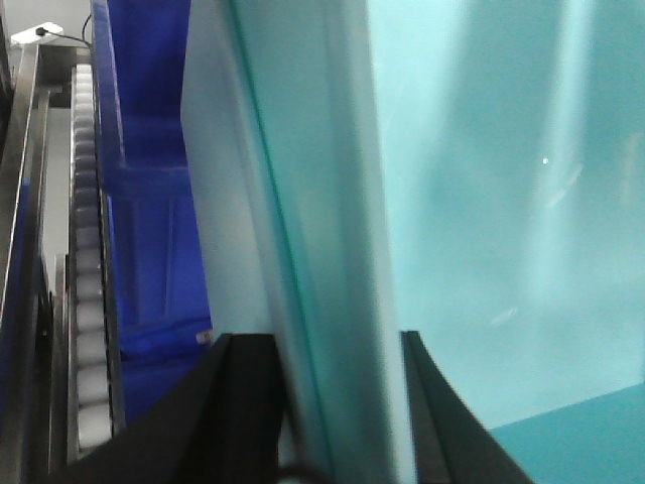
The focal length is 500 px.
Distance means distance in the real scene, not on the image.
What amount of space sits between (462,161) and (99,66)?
41.7 cm

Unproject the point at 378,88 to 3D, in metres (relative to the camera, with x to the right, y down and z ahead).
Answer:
(0.025, -0.049, 0.188)

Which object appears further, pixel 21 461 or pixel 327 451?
pixel 21 461

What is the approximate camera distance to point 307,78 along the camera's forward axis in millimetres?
83

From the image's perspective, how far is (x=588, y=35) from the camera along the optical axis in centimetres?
22.0

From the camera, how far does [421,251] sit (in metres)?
0.21

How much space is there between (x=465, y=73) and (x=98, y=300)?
38.1 centimetres

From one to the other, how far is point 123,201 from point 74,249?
148mm

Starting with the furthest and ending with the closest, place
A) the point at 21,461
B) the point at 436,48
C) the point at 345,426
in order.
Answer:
the point at 21,461 → the point at 436,48 → the point at 345,426

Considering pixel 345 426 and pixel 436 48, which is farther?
pixel 436 48

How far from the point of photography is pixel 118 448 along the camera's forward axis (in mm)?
69

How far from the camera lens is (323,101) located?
3.12 inches

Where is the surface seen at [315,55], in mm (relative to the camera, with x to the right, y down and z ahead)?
(1, -26, 78)

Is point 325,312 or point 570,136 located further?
point 570,136

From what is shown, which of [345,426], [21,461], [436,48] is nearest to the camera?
[345,426]

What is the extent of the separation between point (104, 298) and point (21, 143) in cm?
19.4

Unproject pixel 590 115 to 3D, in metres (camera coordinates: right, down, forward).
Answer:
(0.127, -0.047, 0.228)

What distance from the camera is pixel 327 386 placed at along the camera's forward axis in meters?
0.09

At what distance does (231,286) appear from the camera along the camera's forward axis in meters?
0.15

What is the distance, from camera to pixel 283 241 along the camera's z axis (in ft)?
0.33

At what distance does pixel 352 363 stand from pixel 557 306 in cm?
18.3

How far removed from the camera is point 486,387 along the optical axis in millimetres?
221

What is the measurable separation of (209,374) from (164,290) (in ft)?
1.46
